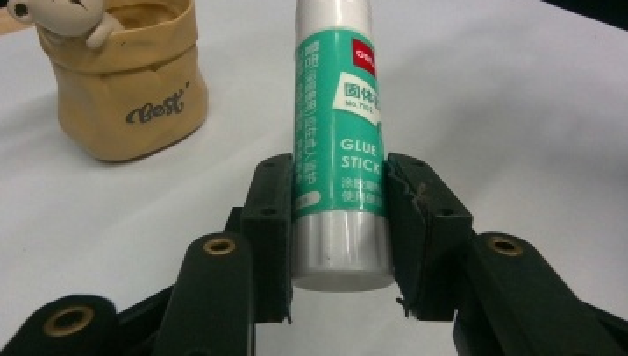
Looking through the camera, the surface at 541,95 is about 31 cm away.
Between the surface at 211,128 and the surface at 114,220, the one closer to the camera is the surface at 114,220.
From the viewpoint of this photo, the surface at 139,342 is 6 cm away.
